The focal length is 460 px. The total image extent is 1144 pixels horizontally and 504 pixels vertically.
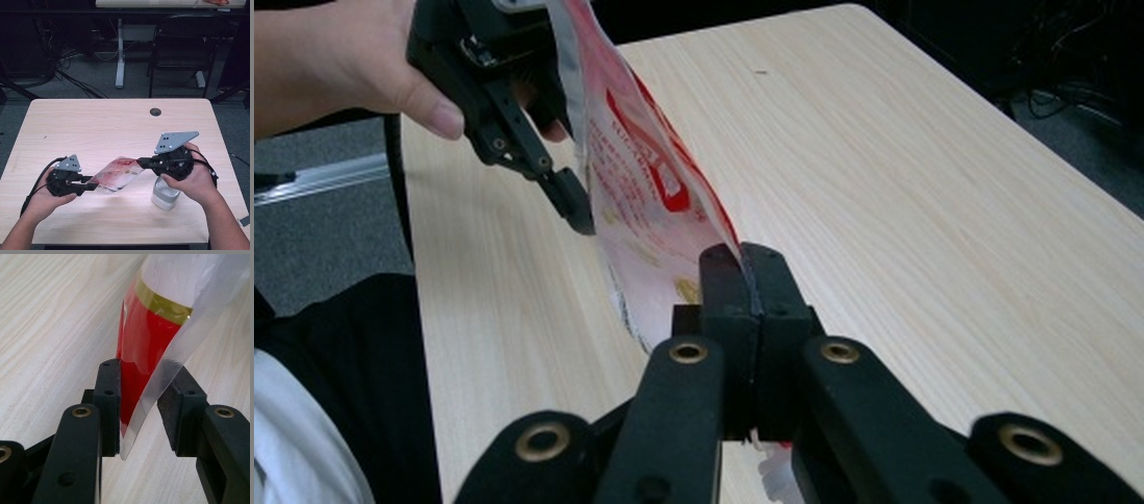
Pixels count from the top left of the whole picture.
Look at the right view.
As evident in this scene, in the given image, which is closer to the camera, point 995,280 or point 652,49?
point 995,280

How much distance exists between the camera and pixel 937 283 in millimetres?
362

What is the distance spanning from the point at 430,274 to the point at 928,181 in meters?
0.435

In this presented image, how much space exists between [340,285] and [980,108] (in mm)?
1239

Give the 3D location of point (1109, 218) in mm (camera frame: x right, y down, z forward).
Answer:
(376, -31, 414)

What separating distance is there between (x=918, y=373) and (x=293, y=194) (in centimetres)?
143.1

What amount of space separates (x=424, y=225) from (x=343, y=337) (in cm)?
12.3

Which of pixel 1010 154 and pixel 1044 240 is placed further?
pixel 1010 154

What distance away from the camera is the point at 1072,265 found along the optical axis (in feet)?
1.244

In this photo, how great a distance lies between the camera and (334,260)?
104.1 centimetres

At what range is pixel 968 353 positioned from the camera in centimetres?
32.7

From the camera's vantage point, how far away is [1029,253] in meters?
0.385

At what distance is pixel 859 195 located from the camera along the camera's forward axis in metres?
0.412

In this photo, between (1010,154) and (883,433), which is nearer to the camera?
(883,433)

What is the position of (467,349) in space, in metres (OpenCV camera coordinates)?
(-0.158, 0.067, 0.310)

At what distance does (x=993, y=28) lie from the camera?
1.332 metres

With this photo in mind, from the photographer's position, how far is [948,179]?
431mm
